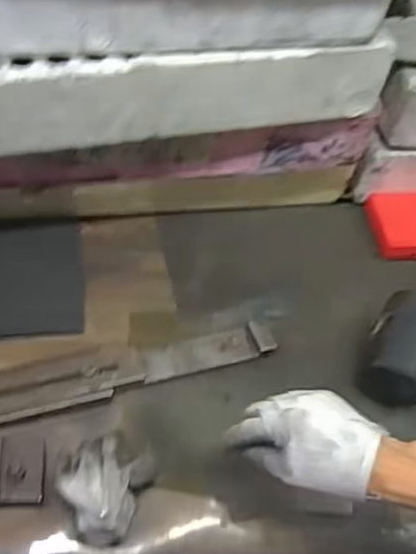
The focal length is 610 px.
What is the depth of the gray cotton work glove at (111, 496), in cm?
55.0
